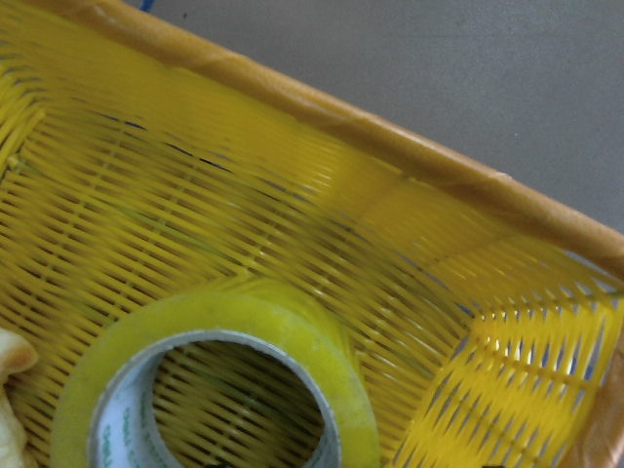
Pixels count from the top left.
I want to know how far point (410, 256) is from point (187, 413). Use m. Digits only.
0.118
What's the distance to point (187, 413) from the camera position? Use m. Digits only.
0.196
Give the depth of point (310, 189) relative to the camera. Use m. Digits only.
0.186
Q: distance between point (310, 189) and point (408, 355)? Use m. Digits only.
0.082
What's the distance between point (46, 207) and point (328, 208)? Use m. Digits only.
0.126
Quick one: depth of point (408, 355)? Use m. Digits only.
0.193
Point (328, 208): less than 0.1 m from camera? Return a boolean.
False
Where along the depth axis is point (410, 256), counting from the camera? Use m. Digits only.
0.188
